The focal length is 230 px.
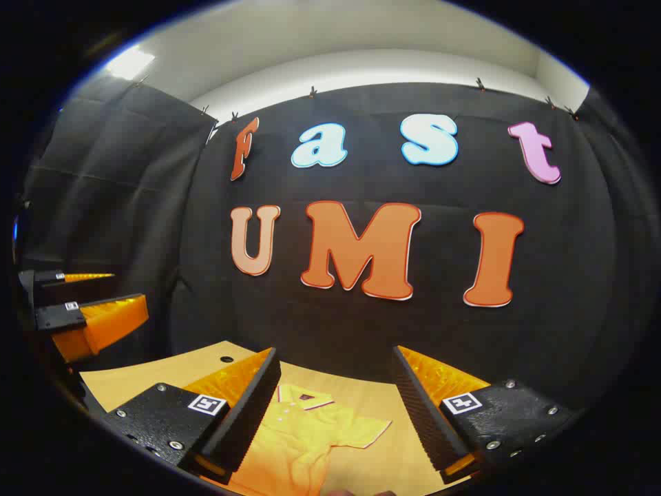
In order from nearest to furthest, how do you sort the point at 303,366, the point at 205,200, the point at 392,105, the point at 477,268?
the point at 477,268 → the point at 392,105 → the point at 303,366 → the point at 205,200

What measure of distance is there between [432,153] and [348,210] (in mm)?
310

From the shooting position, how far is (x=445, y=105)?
494 mm

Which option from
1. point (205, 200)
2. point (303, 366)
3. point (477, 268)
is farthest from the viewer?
point (205, 200)

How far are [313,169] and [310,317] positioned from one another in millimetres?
529

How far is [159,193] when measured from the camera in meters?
0.729

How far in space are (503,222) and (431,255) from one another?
23.0 centimetres

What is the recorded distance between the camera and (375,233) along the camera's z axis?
58.0 cm

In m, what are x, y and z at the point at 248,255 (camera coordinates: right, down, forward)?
(-0.301, 0.032, 0.770)

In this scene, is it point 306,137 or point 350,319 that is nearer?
point 350,319

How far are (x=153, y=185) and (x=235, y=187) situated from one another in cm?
41.1

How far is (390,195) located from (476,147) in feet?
1.046

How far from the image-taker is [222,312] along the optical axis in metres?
0.819

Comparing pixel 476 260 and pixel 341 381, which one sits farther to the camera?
pixel 341 381

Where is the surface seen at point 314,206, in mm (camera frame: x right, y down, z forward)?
(-49, -142, 654)

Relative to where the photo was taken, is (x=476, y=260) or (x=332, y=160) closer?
(x=476, y=260)

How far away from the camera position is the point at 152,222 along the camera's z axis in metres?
0.713

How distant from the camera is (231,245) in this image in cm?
82.2

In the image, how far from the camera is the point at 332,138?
0.646m

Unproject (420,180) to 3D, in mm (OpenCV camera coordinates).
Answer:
(240, -208, 535)

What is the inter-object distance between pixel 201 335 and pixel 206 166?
0.842m

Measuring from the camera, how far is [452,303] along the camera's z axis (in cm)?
50.0

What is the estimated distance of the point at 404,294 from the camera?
0.550m
